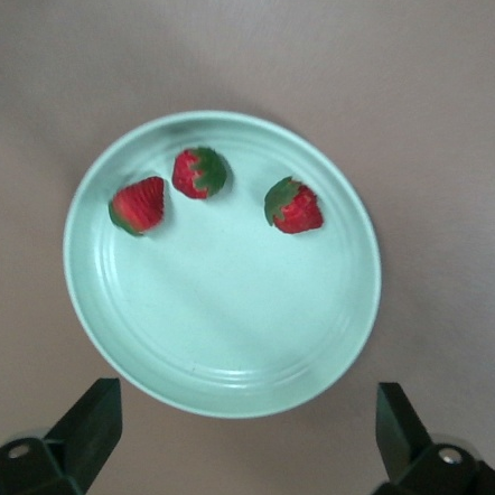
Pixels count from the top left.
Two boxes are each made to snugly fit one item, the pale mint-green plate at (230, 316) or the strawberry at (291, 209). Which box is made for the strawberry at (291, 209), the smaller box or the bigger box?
the smaller box
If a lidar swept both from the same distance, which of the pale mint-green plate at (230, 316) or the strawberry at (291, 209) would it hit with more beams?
the pale mint-green plate
